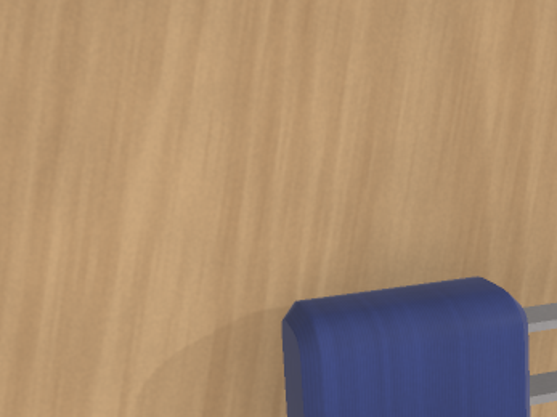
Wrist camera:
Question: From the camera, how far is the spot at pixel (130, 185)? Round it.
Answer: ~10 centimetres

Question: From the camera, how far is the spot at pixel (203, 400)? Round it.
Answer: ~11 centimetres

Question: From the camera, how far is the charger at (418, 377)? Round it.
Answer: ~10 centimetres

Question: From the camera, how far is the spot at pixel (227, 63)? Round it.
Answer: ~10 centimetres

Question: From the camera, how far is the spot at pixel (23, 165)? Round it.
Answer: ~9 centimetres

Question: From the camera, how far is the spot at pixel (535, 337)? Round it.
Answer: ~12 centimetres

